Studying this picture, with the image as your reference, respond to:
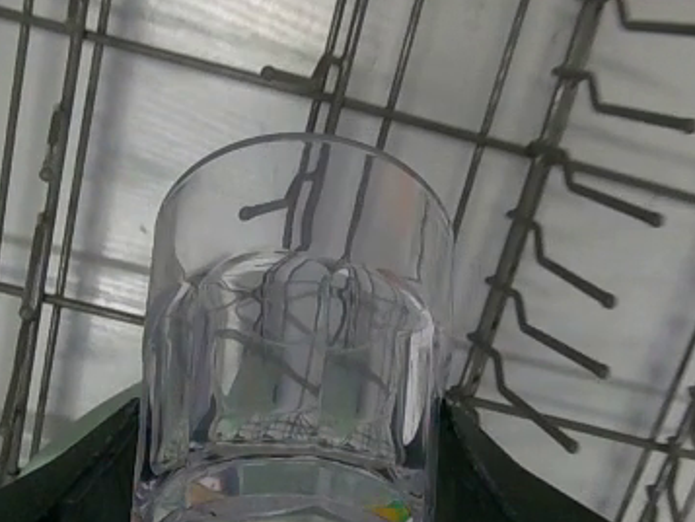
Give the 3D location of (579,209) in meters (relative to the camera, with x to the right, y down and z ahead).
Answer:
(0.106, -0.023, 0.355)

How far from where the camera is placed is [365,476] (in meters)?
0.12

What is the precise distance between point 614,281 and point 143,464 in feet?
0.95

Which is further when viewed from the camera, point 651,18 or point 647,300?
point 647,300

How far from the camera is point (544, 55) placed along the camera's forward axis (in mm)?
339

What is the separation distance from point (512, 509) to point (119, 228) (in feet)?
0.95

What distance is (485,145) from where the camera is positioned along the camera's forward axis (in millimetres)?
339

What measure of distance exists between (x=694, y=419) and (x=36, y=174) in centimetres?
33.8

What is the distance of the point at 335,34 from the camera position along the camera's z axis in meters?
0.33

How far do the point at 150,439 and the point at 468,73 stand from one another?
0.26 m

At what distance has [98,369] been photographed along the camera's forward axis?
1.184ft

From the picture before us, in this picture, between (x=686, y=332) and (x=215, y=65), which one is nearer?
(x=215, y=65)

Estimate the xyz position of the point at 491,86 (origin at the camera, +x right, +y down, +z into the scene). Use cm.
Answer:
(6.3, -7.5, 34.1)

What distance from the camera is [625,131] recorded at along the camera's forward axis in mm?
347

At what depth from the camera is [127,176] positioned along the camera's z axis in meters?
0.34

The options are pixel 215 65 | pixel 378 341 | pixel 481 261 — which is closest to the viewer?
pixel 378 341

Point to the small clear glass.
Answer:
(294, 419)

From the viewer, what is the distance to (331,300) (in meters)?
0.14
